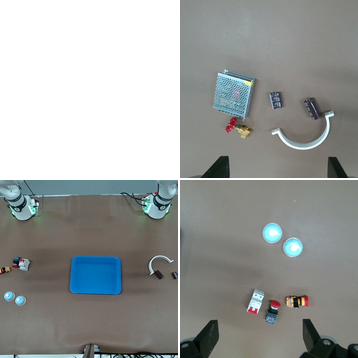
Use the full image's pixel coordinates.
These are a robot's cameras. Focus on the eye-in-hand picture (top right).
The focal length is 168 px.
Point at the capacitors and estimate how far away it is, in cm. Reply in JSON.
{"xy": [311, 108], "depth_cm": 48.5}
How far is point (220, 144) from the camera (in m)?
0.581
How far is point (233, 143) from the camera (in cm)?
57.4
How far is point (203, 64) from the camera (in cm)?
50.5
